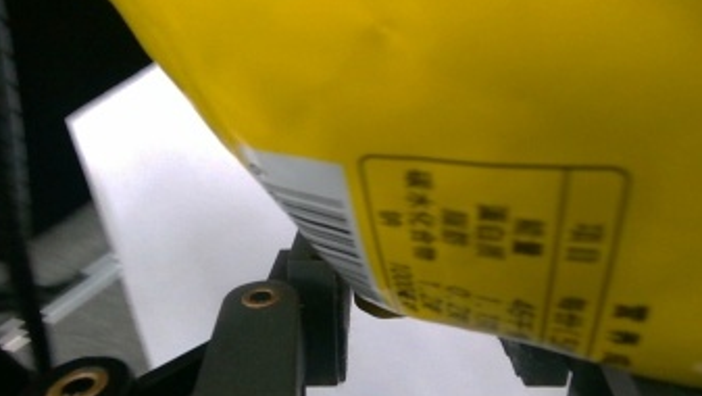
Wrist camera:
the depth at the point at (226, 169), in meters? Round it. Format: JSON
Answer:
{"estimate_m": 0.29}
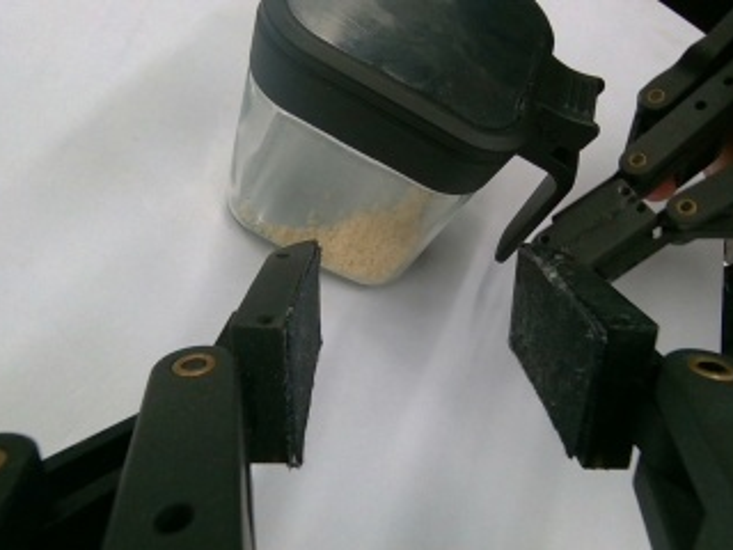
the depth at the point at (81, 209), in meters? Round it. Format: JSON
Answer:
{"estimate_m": 0.17}
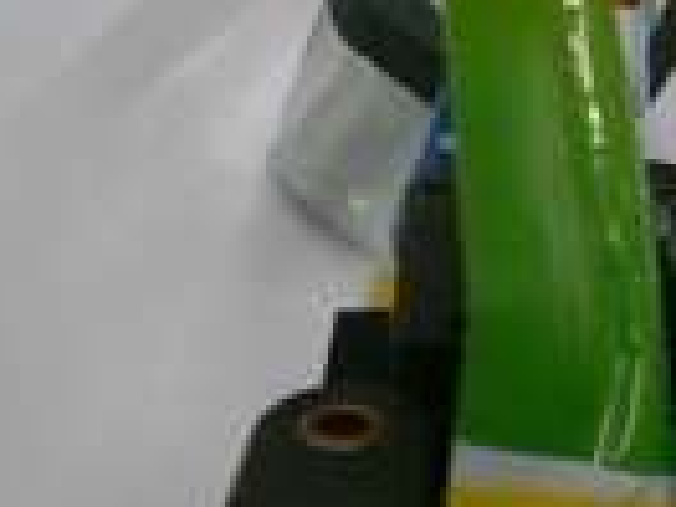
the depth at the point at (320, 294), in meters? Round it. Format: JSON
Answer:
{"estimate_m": 0.28}
